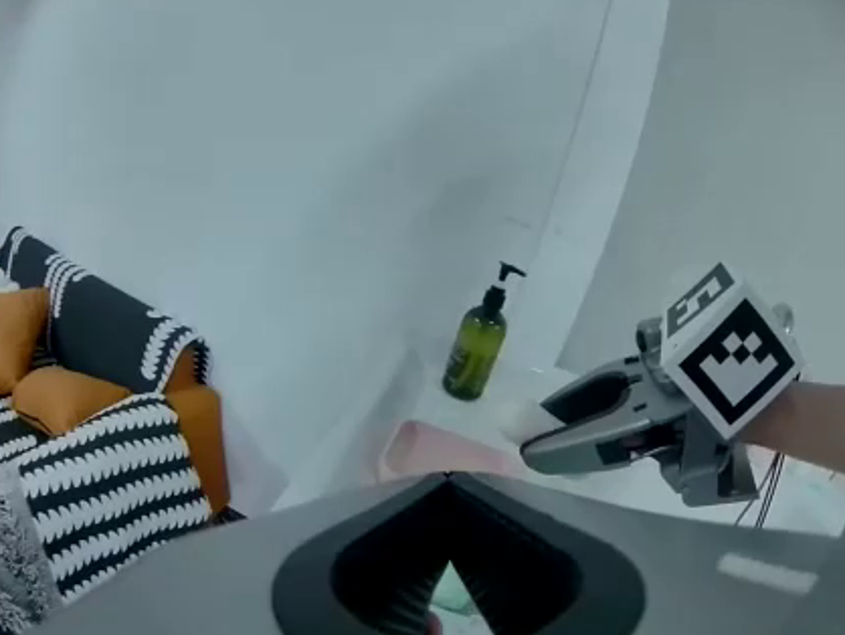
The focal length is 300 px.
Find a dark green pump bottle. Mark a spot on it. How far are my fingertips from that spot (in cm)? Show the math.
Where the fingertips would meet: pixel (470, 467), depth ≈ 11.0 cm
Dark green pump bottle: pixel (482, 332), depth ≈ 37.4 cm
Forward = object depth − fingertip depth = 37.4 − 11.0 = 26.4 cm
Right of the fingertips ≈ 3.2 cm
Down from the fingertips ≈ -4.7 cm
Distance = √(forward² + right² + down²) = √(26.4² + 3.2² + (-4.7)²) = 27.0 cm
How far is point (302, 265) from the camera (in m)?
0.47
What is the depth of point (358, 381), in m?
0.51
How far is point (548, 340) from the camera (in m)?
0.45
